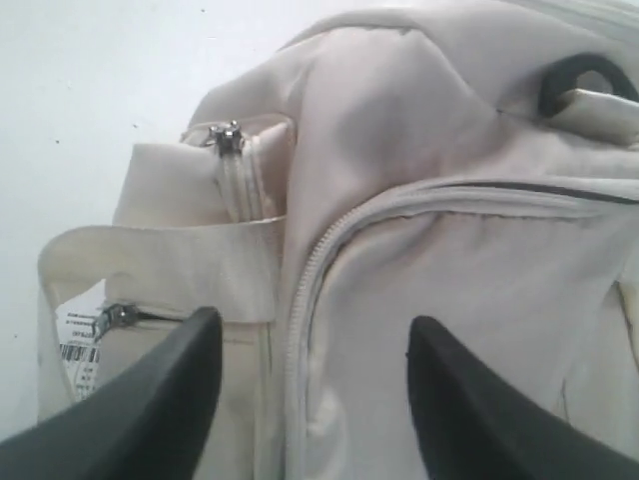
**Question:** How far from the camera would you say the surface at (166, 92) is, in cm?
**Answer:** approximately 29.1 cm

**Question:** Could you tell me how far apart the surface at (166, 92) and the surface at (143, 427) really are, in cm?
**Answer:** approximately 25.3 cm

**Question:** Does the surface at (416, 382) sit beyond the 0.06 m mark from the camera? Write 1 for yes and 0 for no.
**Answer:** 1

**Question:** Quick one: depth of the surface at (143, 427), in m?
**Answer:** approximately 0.069 m

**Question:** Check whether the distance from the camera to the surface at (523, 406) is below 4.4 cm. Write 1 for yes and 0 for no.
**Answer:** 0

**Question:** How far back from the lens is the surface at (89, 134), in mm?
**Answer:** approximately 280 mm

